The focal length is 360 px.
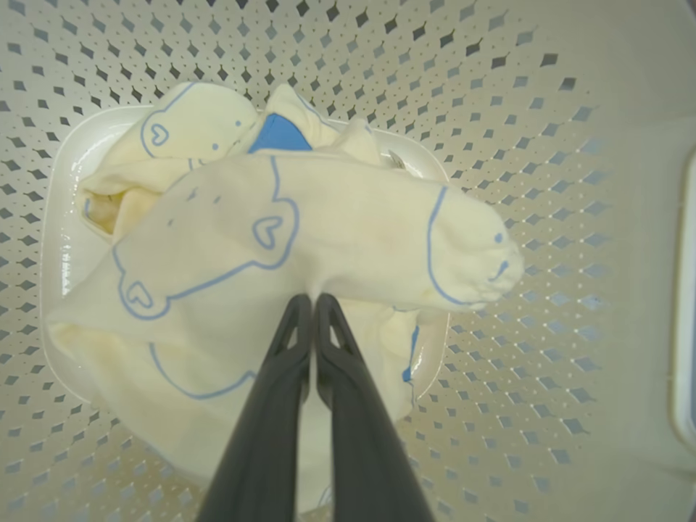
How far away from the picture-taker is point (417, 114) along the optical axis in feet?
0.602

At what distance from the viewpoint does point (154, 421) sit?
0.107 metres

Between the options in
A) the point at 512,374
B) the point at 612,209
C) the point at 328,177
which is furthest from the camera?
the point at 512,374

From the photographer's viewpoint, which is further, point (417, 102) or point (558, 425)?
point (417, 102)

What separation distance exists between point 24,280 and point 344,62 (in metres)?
0.186

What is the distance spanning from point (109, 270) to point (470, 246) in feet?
0.373

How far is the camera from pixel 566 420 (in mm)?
141

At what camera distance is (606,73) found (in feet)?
0.419

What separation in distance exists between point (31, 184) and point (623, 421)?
26.2 centimetres

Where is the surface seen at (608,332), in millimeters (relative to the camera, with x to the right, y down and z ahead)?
(94, 26, 136)

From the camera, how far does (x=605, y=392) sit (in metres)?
0.133

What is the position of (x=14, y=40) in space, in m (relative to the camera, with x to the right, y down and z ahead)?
(-0.132, -0.088, 0.123)

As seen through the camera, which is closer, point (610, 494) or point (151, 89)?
point (610, 494)

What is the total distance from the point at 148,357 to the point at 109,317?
0.056 ft

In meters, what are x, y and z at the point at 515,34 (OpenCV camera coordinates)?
(0.062, -0.084, 0.134)

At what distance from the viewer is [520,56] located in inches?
5.51

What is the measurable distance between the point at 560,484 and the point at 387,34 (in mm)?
186

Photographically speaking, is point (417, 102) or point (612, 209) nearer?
point (612, 209)

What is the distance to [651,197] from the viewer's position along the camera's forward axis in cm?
12.7

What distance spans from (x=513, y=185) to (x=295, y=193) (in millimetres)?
118

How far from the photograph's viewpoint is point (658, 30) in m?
0.112

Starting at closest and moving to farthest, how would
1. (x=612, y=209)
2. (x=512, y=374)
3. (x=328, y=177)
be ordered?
(x=328, y=177)
(x=612, y=209)
(x=512, y=374)

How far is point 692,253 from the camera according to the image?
118 millimetres
